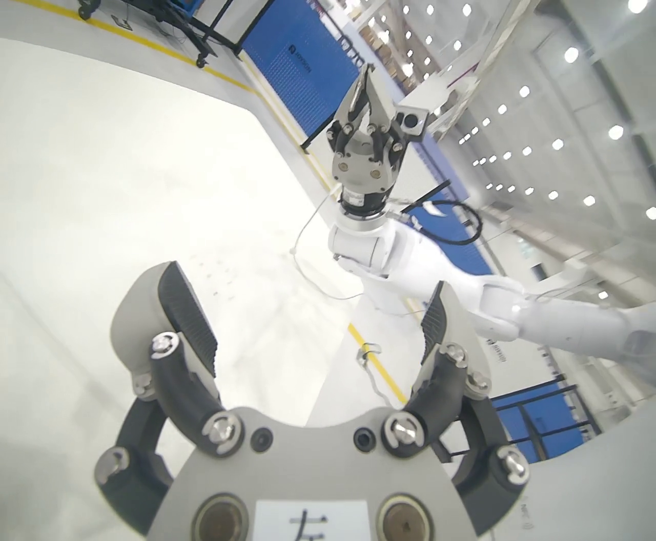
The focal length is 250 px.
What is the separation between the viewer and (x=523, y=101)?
4.508 m

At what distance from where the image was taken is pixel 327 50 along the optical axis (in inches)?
99.87

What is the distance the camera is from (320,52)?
2.561 m

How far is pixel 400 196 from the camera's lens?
296.4 cm

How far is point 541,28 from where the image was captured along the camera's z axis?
3.452 meters

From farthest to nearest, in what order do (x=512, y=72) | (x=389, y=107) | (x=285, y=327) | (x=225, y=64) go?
(x=512, y=72) → (x=225, y=64) → (x=285, y=327) → (x=389, y=107)

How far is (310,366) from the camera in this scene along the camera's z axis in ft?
1.273

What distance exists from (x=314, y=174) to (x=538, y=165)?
5.137 metres

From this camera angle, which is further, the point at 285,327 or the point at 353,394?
the point at 353,394

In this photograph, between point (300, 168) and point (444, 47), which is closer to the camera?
point (300, 168)

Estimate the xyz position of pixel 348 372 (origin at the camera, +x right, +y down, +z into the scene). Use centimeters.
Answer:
(21.9, 73.8, 176.5)

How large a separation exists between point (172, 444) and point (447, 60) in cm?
739.4

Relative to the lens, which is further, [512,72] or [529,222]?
[529,222]

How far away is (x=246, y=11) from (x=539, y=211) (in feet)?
21.761

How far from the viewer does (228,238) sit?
368mm

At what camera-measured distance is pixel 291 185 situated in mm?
634

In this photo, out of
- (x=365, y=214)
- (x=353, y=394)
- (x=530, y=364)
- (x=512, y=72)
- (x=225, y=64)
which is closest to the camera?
(x=365, y=214)

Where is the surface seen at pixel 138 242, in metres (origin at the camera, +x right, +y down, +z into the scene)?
(-0.194, -0.030, 0.257)

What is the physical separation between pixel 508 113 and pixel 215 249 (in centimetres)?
698.1

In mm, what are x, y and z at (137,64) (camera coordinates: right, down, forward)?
(-1142, -1298, 1414)

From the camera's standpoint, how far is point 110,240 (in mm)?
235

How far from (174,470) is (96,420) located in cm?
7.6

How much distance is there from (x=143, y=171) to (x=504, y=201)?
745.5 cm
